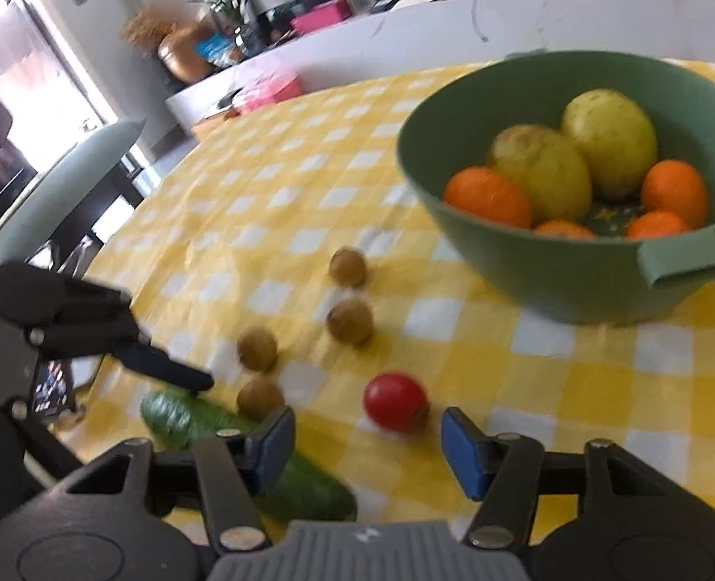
From this vantage point, how far off is the spot at 416,212 (feet)?

1.0 feet

distance from camera to the spot at 347,24 (feet)?

5.1 feet

the camera and the spot at 278,291 less than 1.5 feet apart?

yes

What's the camera's distance to the spot at 167,153 (feet)?

8.1 feet

